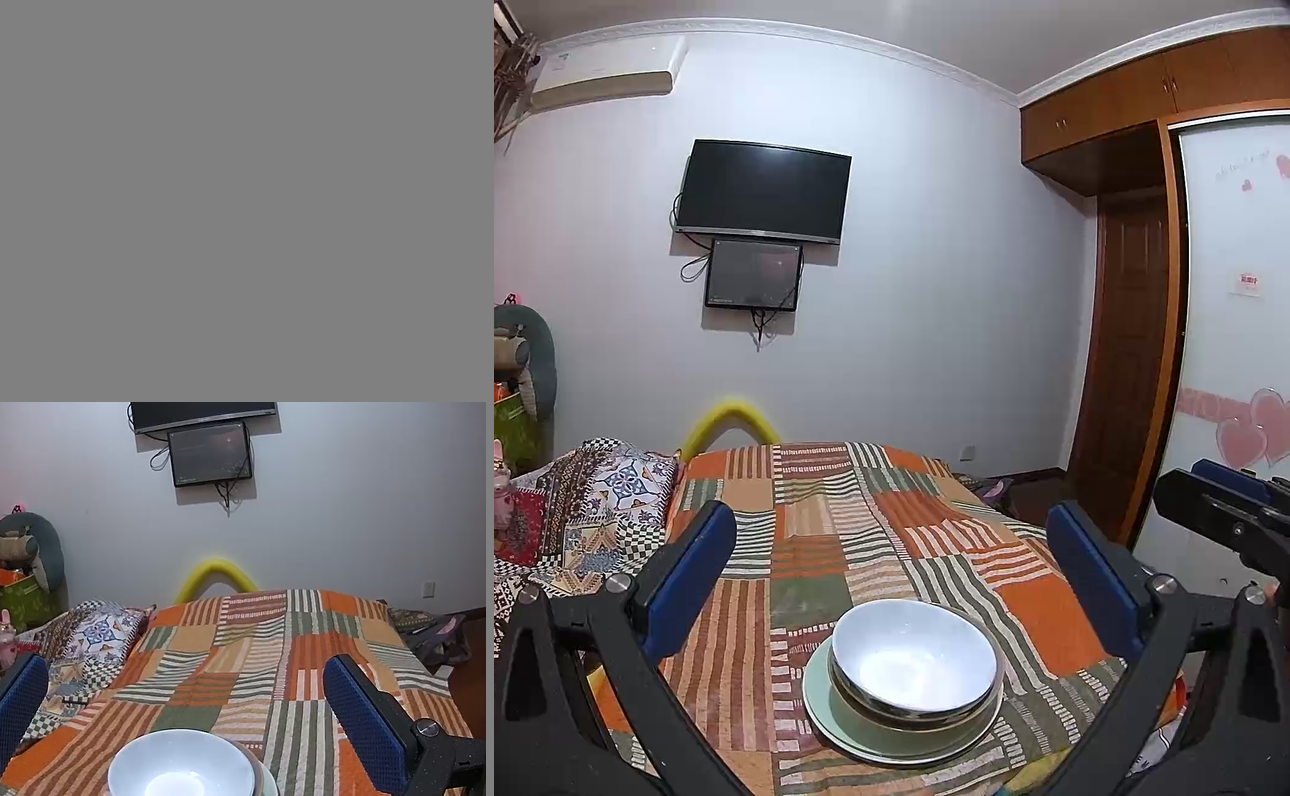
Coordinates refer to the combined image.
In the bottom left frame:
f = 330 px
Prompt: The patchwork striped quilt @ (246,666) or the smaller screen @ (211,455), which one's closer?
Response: the patchwork striped quilt

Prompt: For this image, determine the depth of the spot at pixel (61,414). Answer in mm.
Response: around 1458 millimeters

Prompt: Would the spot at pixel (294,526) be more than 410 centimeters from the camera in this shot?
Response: nope

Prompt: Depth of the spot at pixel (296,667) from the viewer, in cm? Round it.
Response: around 64 centimeters

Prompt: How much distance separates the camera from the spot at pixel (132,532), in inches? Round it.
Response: around 67 inches

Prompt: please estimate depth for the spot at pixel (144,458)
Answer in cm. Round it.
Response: around 156 centimeters

